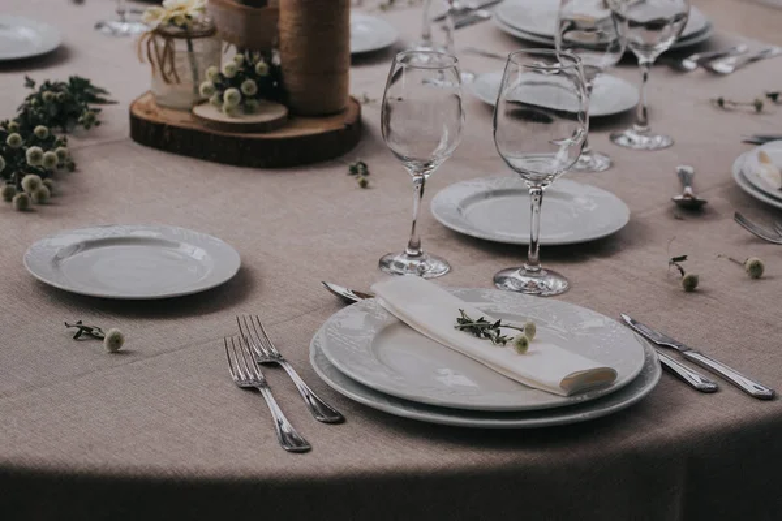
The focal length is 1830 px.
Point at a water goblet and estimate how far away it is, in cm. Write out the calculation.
Location: (538, 143)
Edge pixels: (531, 292), (546, 50)
Size in pixels = sqrt((546 - 531)**2 + (292 - 50)**2) = 242 px
Physical size ~ 21.0 cm
Depth = focal length * physical size / size in pixels = 1830 * 21.0 / 242 = 158.8 cm
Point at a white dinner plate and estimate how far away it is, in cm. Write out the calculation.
Location: (485, 417)
Edge pixels: (323, 380), (647, 394)
Size in pixels = sqrt((647 - 323)**2 + (394 - 380)**2) = 324 px
Physical size ~ 24.5 cm
Depth = focal length * physical size / size in pixels = 1830 * 24.5 / 324 = 138.4 cm
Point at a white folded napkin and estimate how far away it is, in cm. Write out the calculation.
Location: (499, 358)
Edge pixels: (372, 288), (606, 384)
Size in pixels = sqrt((606 - 372)**2 + (384 - 288)**2) = 253 px
Physical size ~ 20.0 cm
Depth = focal length * physical size / size in pixels = 1830 * 20.0 / 253 = 144.7 cm
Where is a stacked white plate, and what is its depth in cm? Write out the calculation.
Location: (469, 383)
Edge pixels: (310, 360), (657, 370)
Size in pixels = sqrt((657 - 310)**2 + (370 - 360)**2) = 347 px
Physical size ~ 27.2 cm
Depth = focal length * physical size / size in pixels = 1830 * 27.2 / 347 = 143.4 cm
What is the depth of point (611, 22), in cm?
200.5
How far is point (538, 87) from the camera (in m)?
1.557
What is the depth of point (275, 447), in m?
1.353
